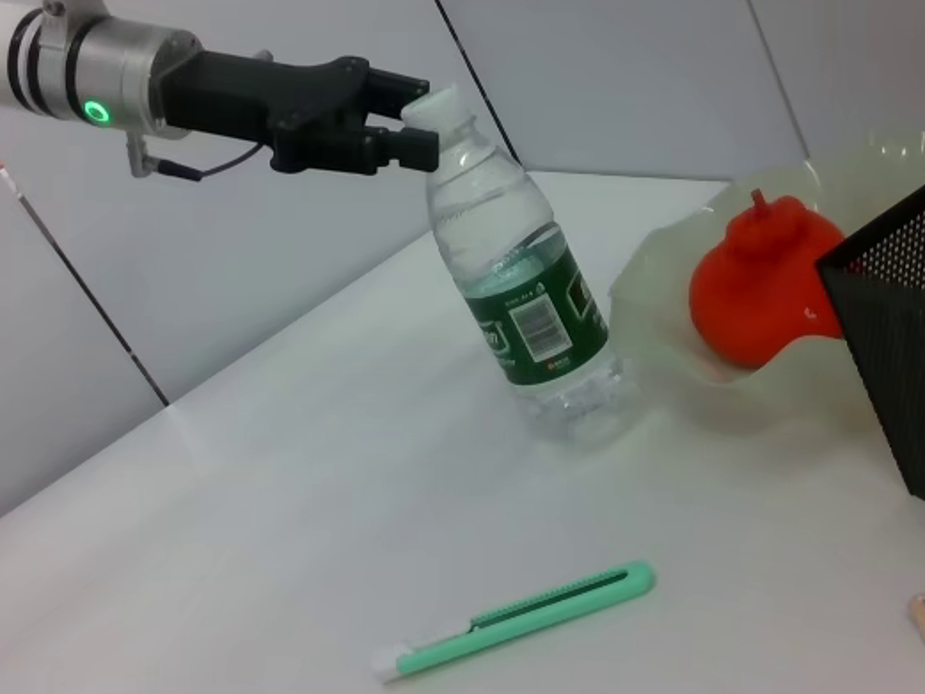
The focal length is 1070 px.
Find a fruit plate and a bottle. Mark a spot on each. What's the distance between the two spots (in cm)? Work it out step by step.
Fruit plate: pixel (853, 185), depth ≈ 60.0 cm
Bottle: pixel (503, 244), depth ≈ 52.4 cm
Offset across the image ≈ 19.9 cm
Depth offset = 60.0 − 52.4 = 7.6 cm
Distance = √(offset across the image² + depth offset²) = √(19.9² + 7.6²) = 21.3 cm
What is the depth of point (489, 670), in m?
0.451
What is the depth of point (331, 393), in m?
0.796
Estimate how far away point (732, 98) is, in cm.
73.3
